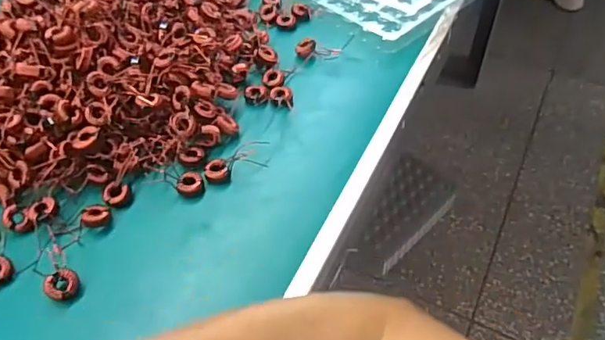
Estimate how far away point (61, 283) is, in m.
0.435
